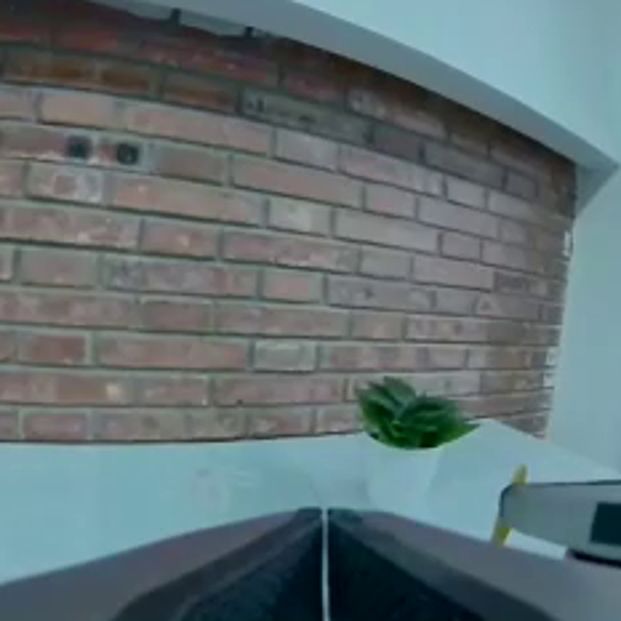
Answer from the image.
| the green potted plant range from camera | 18.6 inches |
